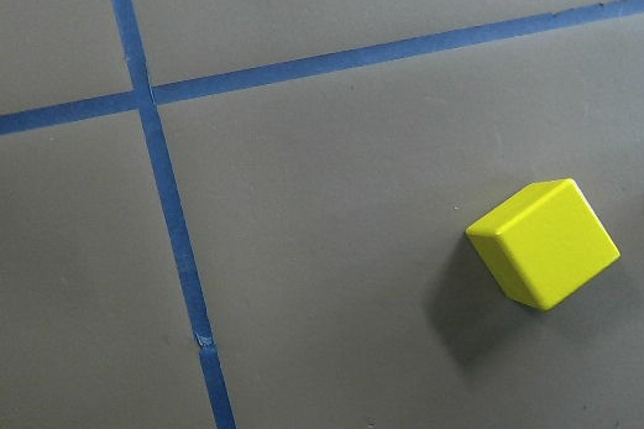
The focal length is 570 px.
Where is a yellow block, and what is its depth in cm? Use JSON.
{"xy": [543, 242], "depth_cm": 28.4}
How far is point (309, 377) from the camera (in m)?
0.317
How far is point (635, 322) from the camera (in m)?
0.346
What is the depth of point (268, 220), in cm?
31.1
